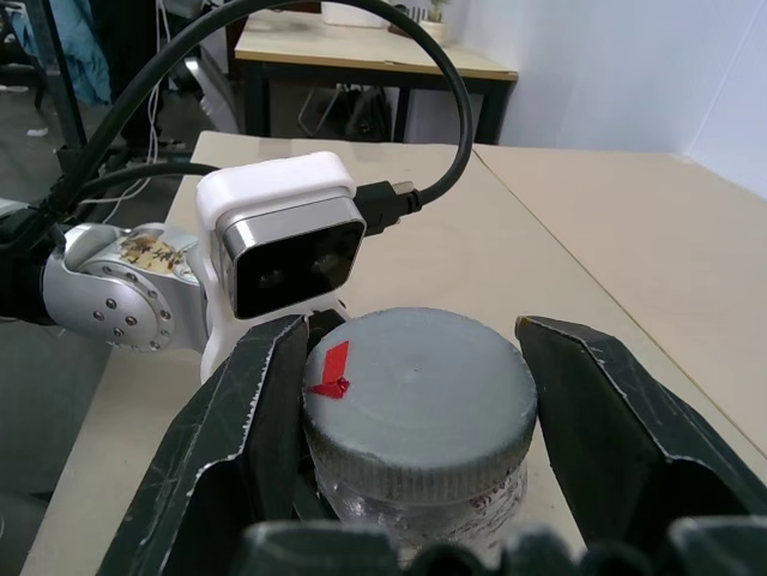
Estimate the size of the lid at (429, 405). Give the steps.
Actual size ≈ 4.2 cm
Endpoints: (305, 405), (535, 405)
Size in the image = 535 - 305 = 230 px
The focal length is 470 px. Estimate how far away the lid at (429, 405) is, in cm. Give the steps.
Depth = focal length × actual size / size in the image = 470 × 4.2 / 230 = 8.6 cm
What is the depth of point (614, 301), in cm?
41.0
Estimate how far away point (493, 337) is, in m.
0.100
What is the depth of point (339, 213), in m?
0.134
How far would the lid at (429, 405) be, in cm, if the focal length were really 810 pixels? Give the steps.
Depth = focal length × actual size / size in the image = 810 × 4.2 / 230 = 14.8 cm
